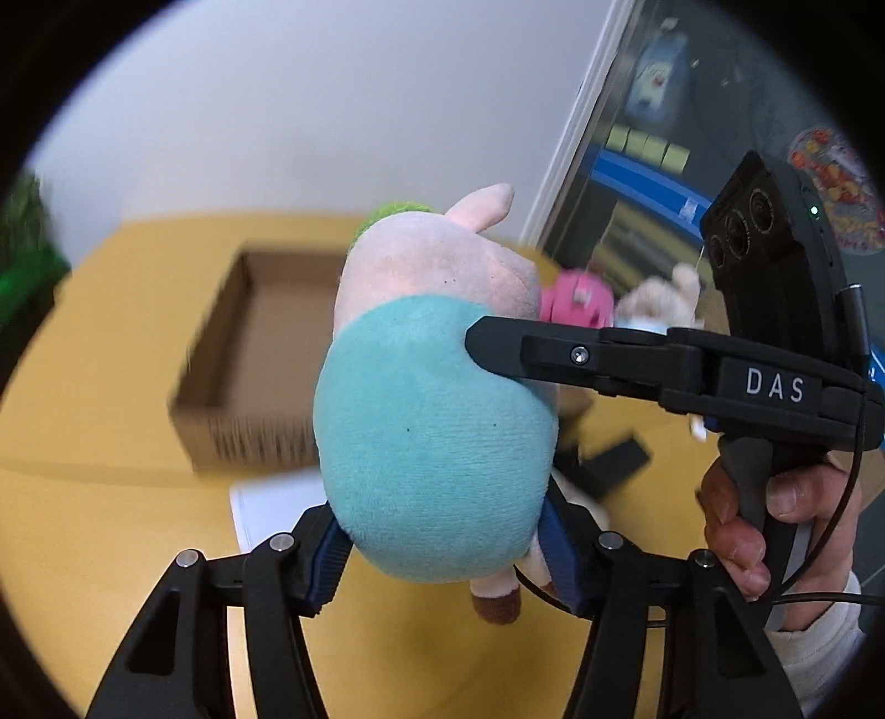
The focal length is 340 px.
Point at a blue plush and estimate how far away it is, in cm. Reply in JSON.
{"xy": [437, 450], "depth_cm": 8.8}
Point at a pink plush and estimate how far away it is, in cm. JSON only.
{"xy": [579, 300], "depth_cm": 55.8}
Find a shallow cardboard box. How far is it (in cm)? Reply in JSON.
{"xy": [241, 335], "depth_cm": 37.6}
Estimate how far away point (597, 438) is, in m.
0.45
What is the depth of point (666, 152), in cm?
62.4
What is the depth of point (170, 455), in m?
0.24
